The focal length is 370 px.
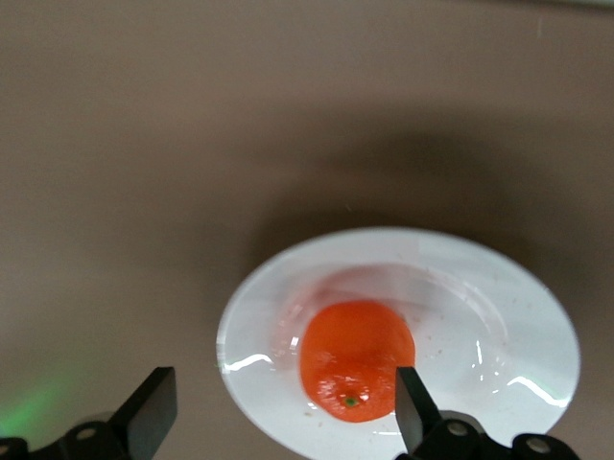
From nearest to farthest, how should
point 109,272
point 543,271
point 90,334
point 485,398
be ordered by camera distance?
point 543,271 → point 485,398 → point 109,272 → point 90,334

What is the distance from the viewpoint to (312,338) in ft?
0.764

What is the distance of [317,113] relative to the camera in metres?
0.201

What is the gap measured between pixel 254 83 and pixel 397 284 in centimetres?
14.4

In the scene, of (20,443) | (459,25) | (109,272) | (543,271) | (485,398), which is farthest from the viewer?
(109,272)

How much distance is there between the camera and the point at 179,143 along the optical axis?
0.725 feet

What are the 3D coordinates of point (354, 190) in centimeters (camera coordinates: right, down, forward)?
(2.6, -2.6, 22.0)

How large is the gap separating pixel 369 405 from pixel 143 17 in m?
0.246

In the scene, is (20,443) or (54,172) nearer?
(20,443)

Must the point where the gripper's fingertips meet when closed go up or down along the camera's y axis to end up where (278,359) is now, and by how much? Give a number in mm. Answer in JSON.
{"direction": "down", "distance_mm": 32}

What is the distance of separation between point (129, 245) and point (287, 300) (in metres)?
0.121

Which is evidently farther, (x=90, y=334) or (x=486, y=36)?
(x=90, y=334)

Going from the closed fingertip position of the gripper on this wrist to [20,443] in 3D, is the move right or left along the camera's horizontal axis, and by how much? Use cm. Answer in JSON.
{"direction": "left", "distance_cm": 6.7}

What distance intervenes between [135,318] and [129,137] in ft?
0.499

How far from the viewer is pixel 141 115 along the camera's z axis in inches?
8.49

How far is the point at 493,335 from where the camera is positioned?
236 millimetres

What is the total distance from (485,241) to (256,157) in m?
0.146

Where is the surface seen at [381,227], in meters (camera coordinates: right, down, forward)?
(0.044, -0.004, 0.230)

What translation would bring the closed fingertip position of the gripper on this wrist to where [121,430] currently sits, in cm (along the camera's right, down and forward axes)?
(-4.7, -0.2, -5.2)

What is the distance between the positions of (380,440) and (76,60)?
341mm

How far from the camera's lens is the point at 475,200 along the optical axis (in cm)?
21.1

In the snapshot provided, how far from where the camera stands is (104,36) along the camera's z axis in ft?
0.647

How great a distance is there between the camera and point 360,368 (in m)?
0.212

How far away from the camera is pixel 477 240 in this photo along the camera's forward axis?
0.733ft

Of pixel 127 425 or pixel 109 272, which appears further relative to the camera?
pixel 109 272

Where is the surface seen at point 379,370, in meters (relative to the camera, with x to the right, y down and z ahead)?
(0.040, 0.078, 0.212)

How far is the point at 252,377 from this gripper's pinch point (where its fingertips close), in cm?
12.6
